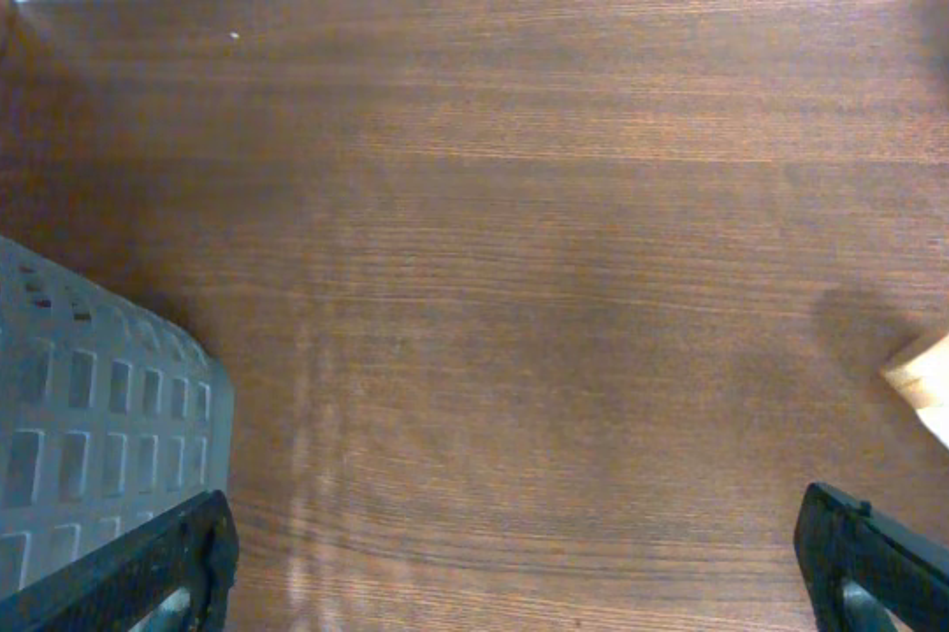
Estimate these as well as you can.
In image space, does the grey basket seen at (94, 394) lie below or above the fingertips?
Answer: Above.
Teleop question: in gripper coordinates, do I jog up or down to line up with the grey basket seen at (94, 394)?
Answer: Down.
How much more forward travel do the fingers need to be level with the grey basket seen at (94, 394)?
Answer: 13.4 centimeters.
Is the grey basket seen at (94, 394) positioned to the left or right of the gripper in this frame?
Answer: Left.
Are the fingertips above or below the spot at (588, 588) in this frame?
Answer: Above.
